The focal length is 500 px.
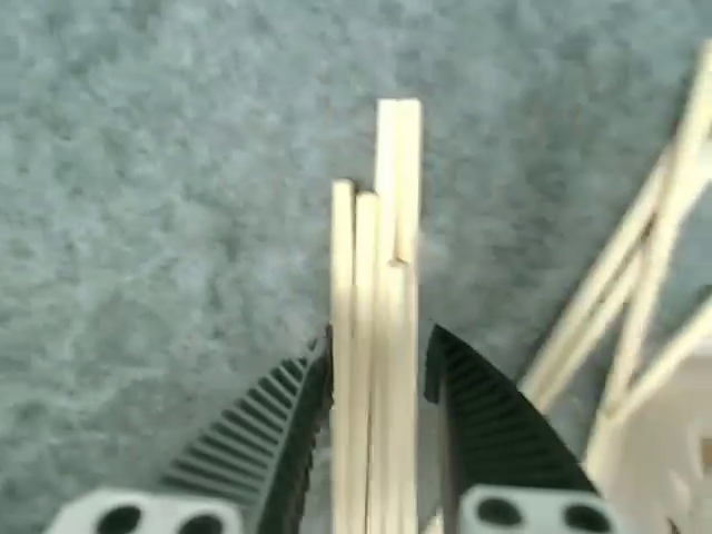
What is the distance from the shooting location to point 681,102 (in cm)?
13.7

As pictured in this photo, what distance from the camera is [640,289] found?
6.05 inches

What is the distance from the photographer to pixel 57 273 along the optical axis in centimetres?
12.2

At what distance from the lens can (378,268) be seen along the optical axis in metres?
0.128

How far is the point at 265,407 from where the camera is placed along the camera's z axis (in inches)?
3.98

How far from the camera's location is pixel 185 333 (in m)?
0.135

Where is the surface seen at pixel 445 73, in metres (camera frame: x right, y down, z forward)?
(0.022, -0.047, 0.121)

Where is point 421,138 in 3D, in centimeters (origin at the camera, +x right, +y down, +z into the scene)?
(1.7, -3.3, 12.6)

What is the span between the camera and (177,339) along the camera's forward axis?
13.5 centimetres

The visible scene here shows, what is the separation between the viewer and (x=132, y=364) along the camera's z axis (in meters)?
0.136

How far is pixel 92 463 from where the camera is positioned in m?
0.147

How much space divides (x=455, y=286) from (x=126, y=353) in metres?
0.093

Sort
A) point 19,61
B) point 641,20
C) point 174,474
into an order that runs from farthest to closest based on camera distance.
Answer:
point 641,20
point 19,61
point 174,474

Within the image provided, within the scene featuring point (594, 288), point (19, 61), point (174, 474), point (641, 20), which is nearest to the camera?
point (174, 474)

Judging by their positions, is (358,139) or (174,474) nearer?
(174,474)

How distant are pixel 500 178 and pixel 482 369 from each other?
0.175 ft

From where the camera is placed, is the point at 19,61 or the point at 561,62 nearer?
the point at 19,61

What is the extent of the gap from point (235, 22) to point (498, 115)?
0.067 m

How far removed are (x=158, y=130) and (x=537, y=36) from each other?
0.093m

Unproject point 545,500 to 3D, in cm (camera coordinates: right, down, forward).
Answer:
(2.9, 3.5, 7.6)

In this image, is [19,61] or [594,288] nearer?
[19,61]

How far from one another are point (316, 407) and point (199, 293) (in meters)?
0.045

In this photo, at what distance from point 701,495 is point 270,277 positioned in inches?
5.12
